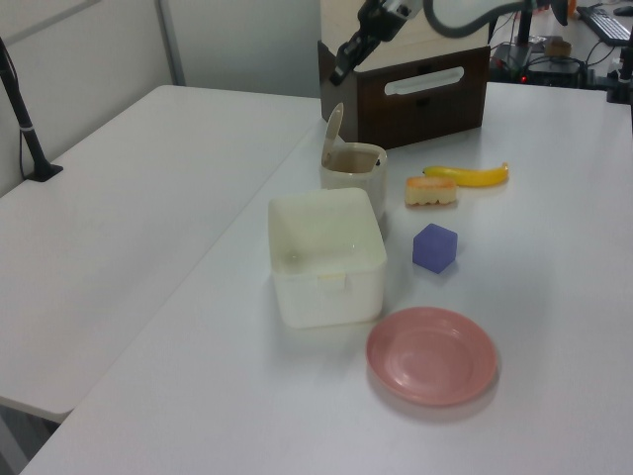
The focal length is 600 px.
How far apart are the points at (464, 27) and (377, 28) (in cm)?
18.6
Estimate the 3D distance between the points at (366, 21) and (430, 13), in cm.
16.1
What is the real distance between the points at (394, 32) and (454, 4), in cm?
18.4
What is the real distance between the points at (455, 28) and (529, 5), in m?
0.101
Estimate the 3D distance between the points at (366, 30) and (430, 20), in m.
0.155
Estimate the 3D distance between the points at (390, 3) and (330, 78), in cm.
19.2
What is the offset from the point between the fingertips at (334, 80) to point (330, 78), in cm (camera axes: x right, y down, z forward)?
-0.8, 0.0, -1.2
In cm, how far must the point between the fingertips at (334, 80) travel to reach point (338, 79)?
1.7
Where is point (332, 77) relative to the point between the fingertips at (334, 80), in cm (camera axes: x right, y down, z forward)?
-0.4, -0.1, -1.7
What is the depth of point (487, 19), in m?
0.844
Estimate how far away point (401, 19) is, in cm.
100.5
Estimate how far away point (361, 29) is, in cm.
100.9
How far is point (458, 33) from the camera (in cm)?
86.5
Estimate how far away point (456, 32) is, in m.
0.864
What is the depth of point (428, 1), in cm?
86.1
